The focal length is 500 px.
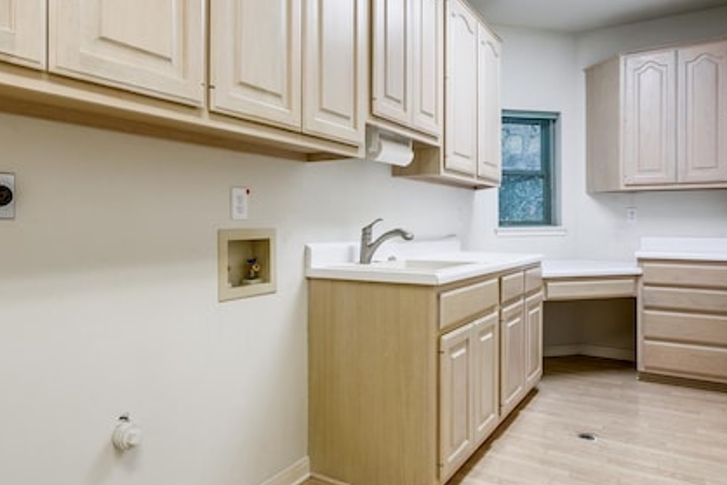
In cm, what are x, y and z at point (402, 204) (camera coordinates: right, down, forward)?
(25, -24, 304)

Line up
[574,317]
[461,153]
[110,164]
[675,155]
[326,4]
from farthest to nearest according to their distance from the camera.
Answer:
[574,317] > [675,155] > [461,153] > [326,4] > [110,164]

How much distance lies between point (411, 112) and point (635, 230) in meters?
2.77

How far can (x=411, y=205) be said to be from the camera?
314 centimetres

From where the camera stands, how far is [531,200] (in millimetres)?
4466

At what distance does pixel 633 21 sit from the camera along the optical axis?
13.2 feet

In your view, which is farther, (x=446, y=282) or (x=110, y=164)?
(x=446, y=282)

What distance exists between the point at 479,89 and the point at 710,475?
8.03ft

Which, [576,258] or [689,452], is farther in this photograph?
[576,258]

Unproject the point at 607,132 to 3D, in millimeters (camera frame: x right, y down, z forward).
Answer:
(2048, -921, 4014)

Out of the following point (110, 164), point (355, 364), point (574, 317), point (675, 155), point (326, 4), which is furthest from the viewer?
point (574, 317)

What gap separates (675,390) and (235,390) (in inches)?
121

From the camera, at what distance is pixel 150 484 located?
1704 millimetres

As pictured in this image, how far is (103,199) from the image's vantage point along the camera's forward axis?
60.4 inches

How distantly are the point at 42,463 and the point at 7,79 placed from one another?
40.2 inches

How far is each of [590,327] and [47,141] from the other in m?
4.26

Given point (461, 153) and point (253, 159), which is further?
point (461, 153)

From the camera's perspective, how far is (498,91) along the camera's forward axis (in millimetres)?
3577

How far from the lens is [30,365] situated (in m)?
1.39

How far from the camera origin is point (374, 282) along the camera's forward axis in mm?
2131

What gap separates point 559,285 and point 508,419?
116 centimetres

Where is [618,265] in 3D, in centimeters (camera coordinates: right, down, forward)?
(209, 18, 400)

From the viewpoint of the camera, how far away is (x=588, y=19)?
4004mm
